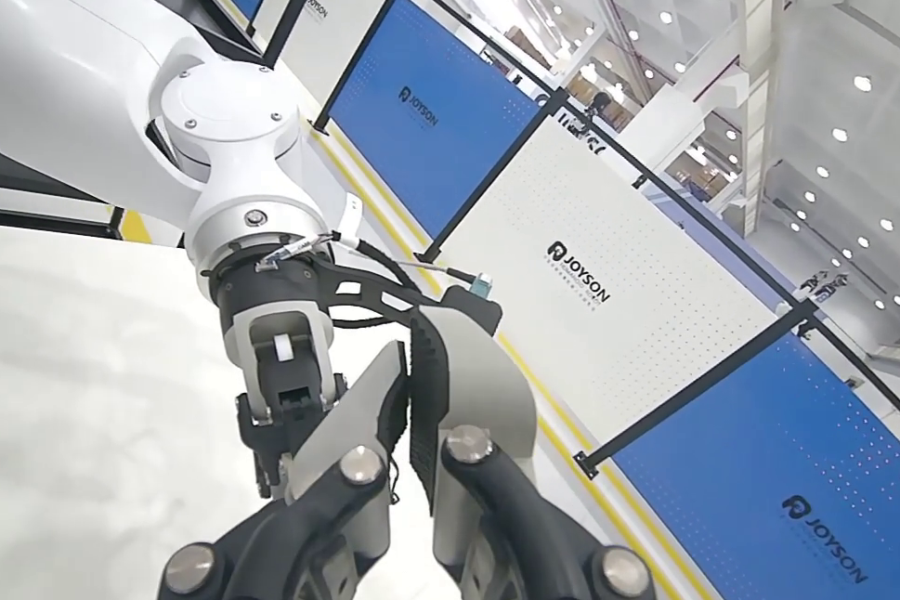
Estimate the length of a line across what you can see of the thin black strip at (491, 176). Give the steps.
Actual size ≈ 77.7 cm
Edges: (423, 261), (564, 89)
Size in pixels = √((564 - 423)² + (261 - 89)²) = 222 px
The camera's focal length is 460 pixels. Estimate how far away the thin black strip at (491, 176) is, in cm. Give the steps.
Depth = focal length · actual size / size in pixels = 460 · 77.7 / 222 = 161.0 cm
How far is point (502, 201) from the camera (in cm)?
161.7
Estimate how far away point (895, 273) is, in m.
4.266
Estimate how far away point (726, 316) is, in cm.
132.0
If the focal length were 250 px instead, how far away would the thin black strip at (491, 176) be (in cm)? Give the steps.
Depth = focal length · actual size / size in pixels = 250 · 77.7 / 222 = 87.5 cm
